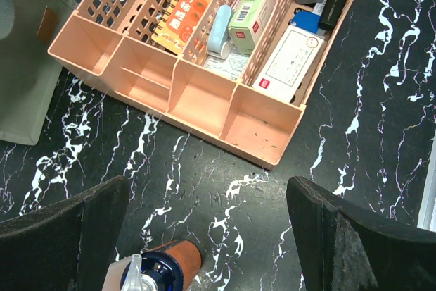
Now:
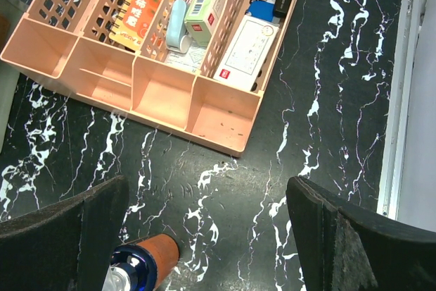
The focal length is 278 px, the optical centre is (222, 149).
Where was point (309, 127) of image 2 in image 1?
[347, 145]
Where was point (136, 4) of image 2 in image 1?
[180, 7]
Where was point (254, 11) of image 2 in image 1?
[298, 21]
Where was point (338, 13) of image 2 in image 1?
[387, 28]
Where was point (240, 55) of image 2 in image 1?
[282, 65]
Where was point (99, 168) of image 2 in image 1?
[129, 167]
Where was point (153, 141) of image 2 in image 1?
[185, 146]
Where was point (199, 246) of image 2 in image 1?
[222, 257]
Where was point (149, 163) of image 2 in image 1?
[179, 167]
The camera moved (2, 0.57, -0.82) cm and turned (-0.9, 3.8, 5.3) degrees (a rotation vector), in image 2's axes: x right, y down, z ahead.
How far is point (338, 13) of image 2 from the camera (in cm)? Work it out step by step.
In image 1: (387, 28)
Lens distortion: small
With the camera's turn undone = (387, 28) rotated by (0.9, -3.8, -5.3) degrees = (353, 14)
Disparity in x = 353 − 338 = 15 px
Pixels from centre = 353 − 222 = 131 px
Depth = (focal length × move right − pixels from centre × move ahead) ÷ disparity = (278 × 2 − 131 × (-0.82)) ÷ 15 = (556 − (-107.42)) ÷ 15 = 663.42 ÷ 15 = 44.2 cm
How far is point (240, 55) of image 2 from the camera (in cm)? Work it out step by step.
In image 1: (282, 65)
Lens distortion: small
With the camera's turn undone = (282, 65) rotated by (0.9, -3.8, -5.3) degrees = (255, 57)
Disparity in x = 255 − 240 = 15 px
Pixels from centre = 255 − 222 = 33 px
Depth = (focal length × move right − pixels from centre × move ahead) ÷ disparity = (278 × 2 − 33 × (-0.82)) ÷ 15 = (556 − (-27.06)) ÷ 15 = 583.06 ÷ 15 = 38.9 cm
